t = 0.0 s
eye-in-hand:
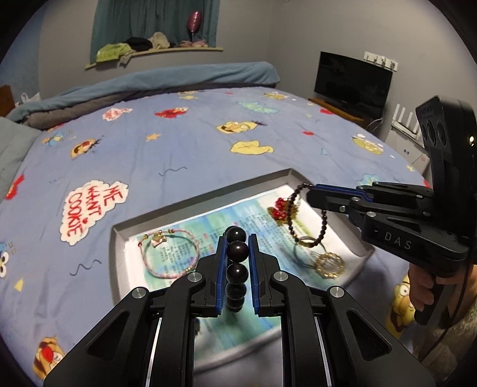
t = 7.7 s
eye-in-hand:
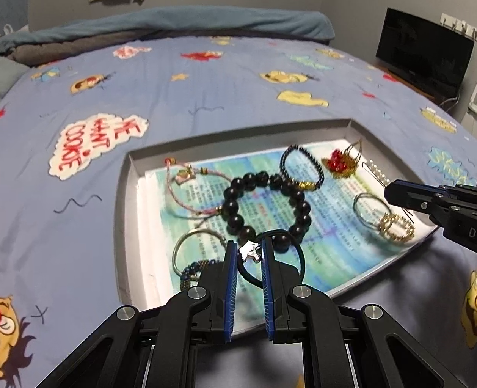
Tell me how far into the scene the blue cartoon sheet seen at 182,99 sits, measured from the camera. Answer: 378 mm
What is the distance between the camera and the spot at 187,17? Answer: 822 mm
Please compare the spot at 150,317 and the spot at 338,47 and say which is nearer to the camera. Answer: the spot at 150,317
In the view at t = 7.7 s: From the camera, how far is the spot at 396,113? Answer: 428 mm
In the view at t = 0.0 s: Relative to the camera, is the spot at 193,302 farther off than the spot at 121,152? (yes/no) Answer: no
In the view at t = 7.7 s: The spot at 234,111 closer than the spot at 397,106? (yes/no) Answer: yes
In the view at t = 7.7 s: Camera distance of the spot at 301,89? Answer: 448 mm
